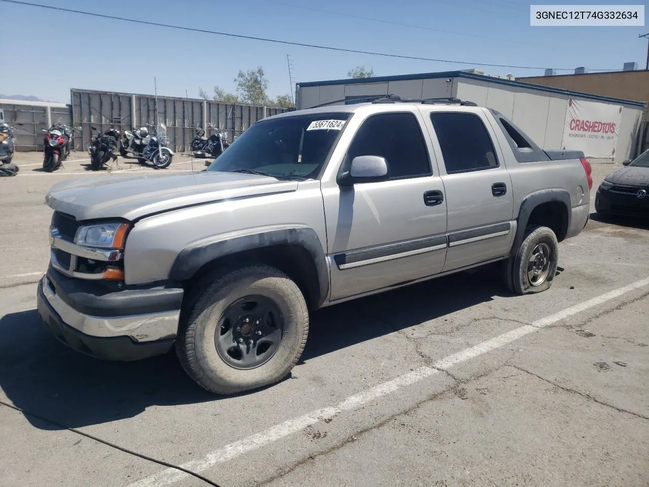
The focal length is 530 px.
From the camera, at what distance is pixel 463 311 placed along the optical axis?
5145mm

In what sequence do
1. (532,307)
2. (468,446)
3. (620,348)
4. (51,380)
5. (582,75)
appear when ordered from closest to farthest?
(468,446) → (51,380) → (620,348) → (532,307) → (582,75)

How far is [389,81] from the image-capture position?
68.6ft

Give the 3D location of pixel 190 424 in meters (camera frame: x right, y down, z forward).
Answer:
(-0.79, 1.07, 3.12)

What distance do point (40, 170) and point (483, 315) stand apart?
15.5 meters

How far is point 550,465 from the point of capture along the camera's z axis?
2785 mm

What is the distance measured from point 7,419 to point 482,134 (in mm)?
4370

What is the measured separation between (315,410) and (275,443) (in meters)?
0.43

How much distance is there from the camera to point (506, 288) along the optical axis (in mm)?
5676

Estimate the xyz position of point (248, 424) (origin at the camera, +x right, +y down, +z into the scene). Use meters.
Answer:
(-0.45, 1.07, 3.13)

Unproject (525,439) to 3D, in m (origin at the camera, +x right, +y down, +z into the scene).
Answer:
(1.15, 1.12, 3.02)

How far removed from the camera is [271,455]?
111 inches

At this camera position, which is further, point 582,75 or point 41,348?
point 582,75

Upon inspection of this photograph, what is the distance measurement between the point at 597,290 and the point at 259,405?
4312mm

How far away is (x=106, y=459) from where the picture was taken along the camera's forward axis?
277 centimetres

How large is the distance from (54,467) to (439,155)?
11.5 ft

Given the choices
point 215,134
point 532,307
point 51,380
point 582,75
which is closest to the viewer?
point 51,380

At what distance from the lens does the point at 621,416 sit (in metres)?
3.28

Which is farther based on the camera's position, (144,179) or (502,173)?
(502,173)

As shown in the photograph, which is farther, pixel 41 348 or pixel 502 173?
pixel 502 173

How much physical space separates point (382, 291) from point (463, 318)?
3.79ft

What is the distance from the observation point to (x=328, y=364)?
13.0 ft

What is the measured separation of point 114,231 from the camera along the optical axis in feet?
9.67
